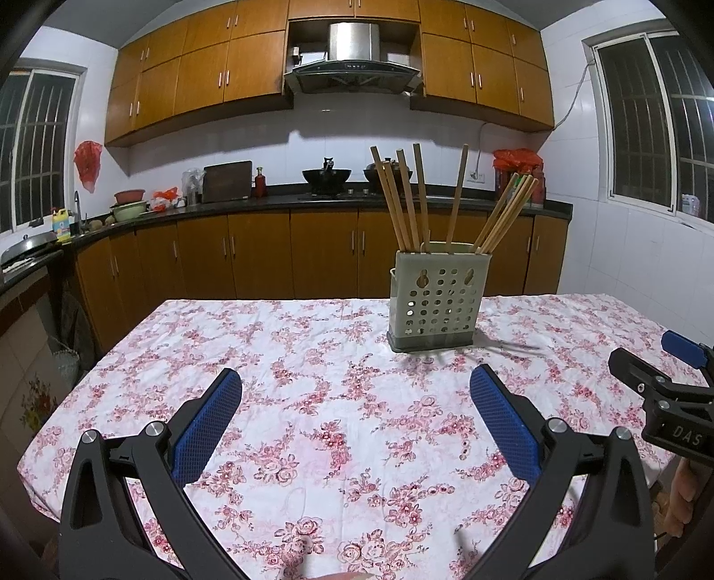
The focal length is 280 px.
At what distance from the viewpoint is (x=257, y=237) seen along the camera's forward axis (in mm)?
1512

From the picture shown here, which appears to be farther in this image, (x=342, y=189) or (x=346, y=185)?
(x=346, y=185)

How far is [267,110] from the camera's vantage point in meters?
1.687

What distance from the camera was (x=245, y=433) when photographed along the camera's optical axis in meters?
0.235

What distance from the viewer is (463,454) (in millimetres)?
214

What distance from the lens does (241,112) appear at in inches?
64.49

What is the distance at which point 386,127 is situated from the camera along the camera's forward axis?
1.832 meters

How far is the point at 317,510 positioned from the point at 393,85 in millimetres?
2167

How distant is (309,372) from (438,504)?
22.5 cm

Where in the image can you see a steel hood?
(355, 58)

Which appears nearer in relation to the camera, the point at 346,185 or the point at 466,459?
the point at 466,459

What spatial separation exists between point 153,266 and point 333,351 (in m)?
1.781

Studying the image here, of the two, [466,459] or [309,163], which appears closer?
[466,459]

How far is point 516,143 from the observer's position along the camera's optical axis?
73.67 inches

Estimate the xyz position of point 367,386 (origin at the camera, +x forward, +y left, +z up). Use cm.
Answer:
(31.5, -1.3, -11.5)

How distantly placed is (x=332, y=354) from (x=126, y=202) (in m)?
2.343

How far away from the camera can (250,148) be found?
1.824m

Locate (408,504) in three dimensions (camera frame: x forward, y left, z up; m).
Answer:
(0.171, -0.043, -0.174)
